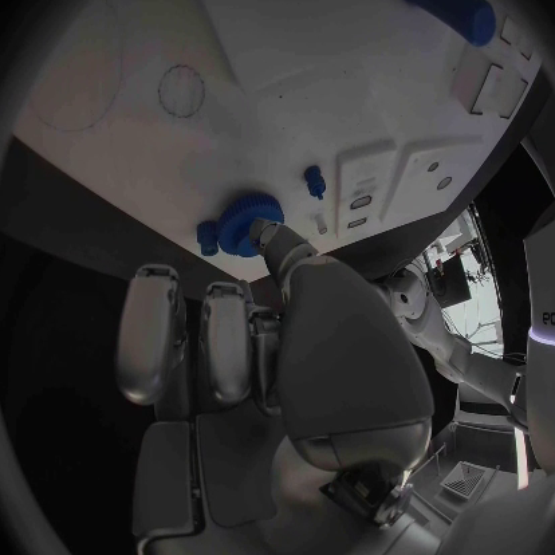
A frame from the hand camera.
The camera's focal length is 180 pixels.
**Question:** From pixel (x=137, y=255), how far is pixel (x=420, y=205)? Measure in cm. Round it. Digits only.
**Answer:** 35

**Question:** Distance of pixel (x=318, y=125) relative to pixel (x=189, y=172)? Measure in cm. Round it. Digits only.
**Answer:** 9

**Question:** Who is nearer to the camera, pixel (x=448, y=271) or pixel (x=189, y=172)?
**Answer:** pixel (x=189, y=172)

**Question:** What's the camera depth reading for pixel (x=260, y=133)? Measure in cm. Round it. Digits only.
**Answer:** 10

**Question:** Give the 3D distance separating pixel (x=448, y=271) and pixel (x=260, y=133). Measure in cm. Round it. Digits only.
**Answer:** 189

